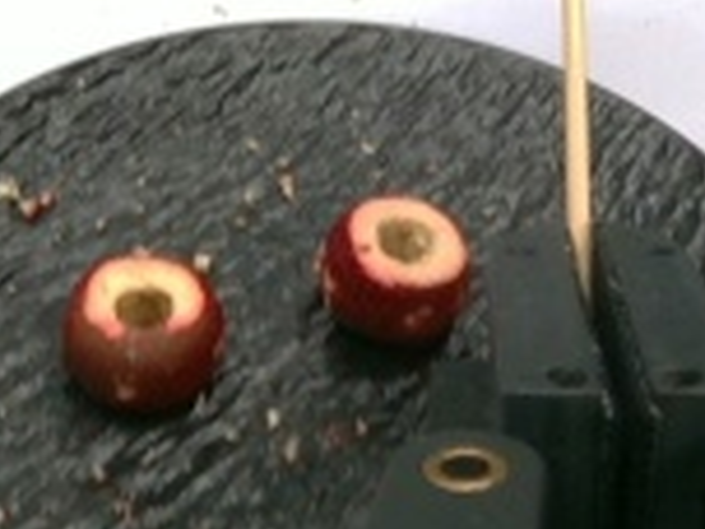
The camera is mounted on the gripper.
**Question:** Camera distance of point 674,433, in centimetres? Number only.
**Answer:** 7.4

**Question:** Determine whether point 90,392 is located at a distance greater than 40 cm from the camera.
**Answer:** Nope.

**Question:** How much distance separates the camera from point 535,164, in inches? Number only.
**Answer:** 9.8

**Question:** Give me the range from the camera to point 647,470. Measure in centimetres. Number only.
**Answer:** 7.5

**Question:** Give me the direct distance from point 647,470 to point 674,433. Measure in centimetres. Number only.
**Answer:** 0.4

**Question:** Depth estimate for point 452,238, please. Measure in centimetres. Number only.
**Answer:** 21.2

